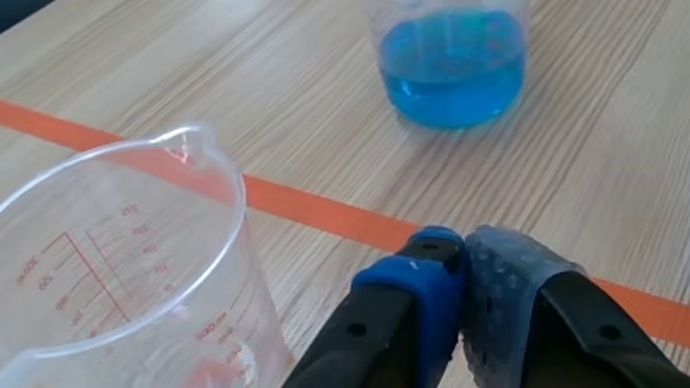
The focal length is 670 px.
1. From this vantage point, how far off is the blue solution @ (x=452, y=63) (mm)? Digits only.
323
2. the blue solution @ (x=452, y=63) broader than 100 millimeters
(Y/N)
N.
